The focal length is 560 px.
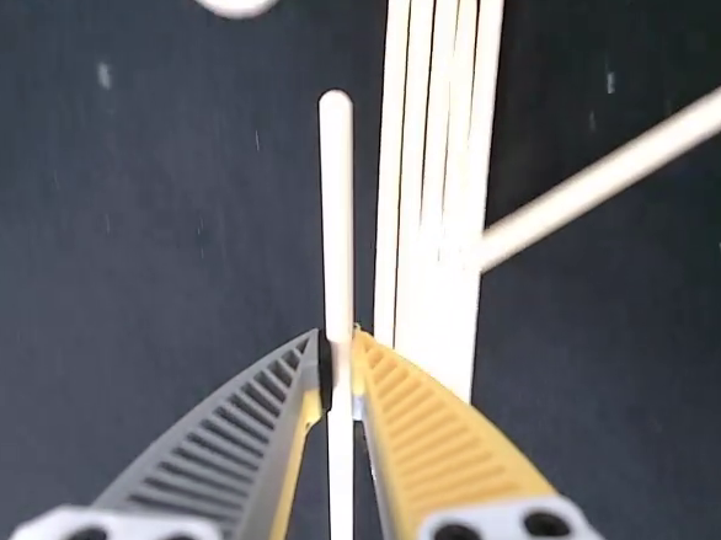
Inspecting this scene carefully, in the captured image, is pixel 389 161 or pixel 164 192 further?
pixel 164 192

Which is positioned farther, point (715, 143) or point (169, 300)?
point (169, 300)

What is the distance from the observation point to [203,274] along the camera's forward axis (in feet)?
0.579

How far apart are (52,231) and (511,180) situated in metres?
0.150

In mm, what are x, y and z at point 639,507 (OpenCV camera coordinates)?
(77, 65, 156)

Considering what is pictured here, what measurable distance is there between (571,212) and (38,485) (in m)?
0.222

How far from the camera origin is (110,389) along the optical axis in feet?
0.655

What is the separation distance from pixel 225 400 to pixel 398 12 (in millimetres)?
103

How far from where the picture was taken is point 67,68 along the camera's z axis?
17.1 cm

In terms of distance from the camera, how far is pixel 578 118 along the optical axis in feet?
0.443

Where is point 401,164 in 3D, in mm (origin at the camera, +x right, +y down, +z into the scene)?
(11, -29, 151)

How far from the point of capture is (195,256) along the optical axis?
0.176m

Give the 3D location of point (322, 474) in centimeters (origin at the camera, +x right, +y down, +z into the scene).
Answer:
(-1.2, 6.6, 18.2)

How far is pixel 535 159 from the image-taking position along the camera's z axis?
140mm

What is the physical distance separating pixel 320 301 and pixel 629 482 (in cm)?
9.9

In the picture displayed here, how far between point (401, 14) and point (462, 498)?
0.375 ft

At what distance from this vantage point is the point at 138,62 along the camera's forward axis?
0.536ft

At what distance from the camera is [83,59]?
0.553 feet

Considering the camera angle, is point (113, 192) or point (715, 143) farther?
point (113, 192)

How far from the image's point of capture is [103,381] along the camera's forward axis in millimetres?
200

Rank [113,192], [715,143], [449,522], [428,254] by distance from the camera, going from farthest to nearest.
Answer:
[113,192] > [428,254] > [715,143] > [449,522]

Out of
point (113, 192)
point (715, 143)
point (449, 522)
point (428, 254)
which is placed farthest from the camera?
point (113, 192)

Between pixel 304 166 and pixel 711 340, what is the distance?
115 mm
